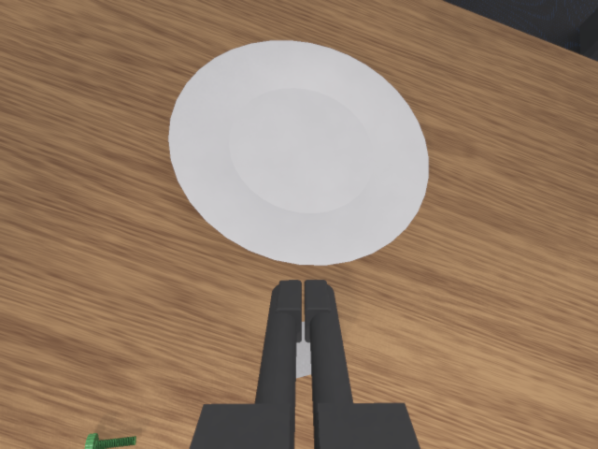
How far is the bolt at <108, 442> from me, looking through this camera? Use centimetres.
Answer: 26.3 cm
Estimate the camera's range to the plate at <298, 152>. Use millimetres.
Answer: 387 mm
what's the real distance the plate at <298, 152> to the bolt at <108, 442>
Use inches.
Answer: 10.9 in
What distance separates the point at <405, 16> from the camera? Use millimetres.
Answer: 503 mm
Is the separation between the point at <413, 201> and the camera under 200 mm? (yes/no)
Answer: no
